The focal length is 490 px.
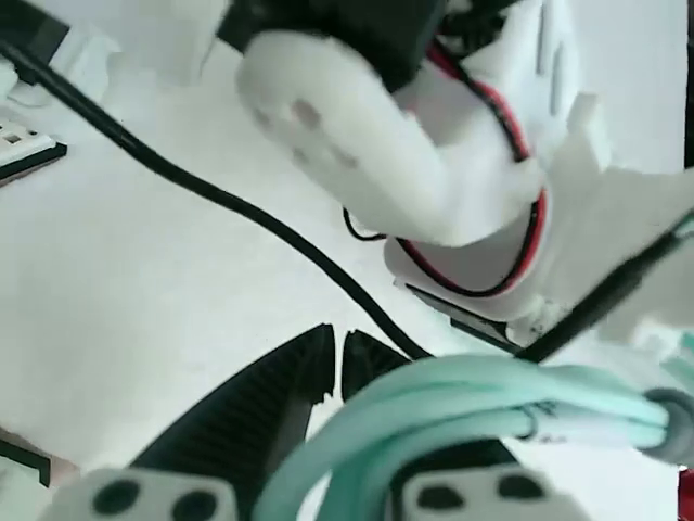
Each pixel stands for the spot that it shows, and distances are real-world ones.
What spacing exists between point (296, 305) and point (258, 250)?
0.138ft

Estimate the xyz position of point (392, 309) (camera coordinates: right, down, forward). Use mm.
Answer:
(24, 34, 336)

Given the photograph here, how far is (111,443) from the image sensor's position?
10.65 inches

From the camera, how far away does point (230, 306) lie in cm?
29.0

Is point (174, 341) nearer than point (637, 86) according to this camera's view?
Yes

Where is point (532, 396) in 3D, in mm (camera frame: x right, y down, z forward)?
(35, 27, 98)

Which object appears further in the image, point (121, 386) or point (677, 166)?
point (677, 166)

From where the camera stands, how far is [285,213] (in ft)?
0.98

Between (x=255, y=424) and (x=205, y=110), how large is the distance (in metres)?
0.23

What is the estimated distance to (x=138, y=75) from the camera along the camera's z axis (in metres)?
0.27

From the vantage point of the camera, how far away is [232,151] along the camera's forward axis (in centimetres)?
28.7

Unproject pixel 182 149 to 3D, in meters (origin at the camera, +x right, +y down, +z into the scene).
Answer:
(-0.099, -0.063, 0.277)

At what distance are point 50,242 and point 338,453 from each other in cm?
22.9

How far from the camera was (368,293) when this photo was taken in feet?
1.07

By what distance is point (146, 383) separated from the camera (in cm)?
27.5

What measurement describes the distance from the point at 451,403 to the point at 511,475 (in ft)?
0.06

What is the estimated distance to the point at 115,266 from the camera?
26.7 centimetres

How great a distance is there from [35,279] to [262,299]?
118 mm

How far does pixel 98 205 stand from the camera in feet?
0.86

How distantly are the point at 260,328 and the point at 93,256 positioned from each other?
9.9cm
